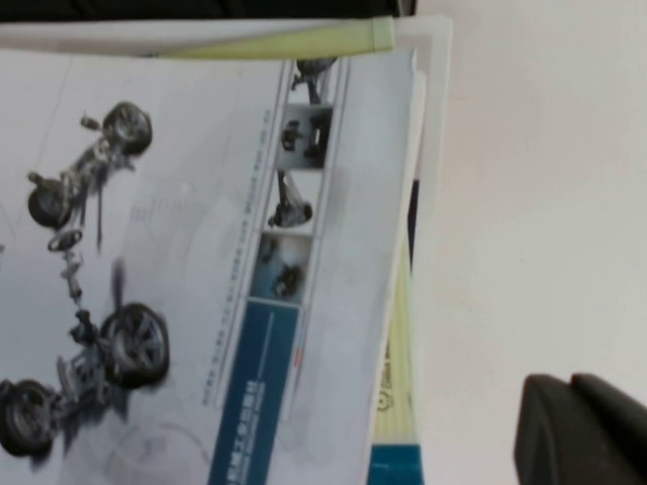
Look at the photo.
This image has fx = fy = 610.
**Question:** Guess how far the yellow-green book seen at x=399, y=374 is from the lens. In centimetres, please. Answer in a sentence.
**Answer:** Its depth is about 22.8 cm.

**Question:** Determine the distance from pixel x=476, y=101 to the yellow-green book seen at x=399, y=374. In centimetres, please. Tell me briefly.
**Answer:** Best guess: 16.8 cm.

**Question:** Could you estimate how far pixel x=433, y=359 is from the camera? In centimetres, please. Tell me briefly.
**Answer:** 29.4 cm, roughly.

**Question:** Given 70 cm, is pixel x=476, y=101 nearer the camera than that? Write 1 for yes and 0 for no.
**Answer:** 1

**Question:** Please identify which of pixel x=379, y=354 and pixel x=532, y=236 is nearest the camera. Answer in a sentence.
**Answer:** The closer one is pixel x=379, y=354.

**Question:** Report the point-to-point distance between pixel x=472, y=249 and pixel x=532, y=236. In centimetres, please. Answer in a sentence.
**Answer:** It comes to 2.9 cm.

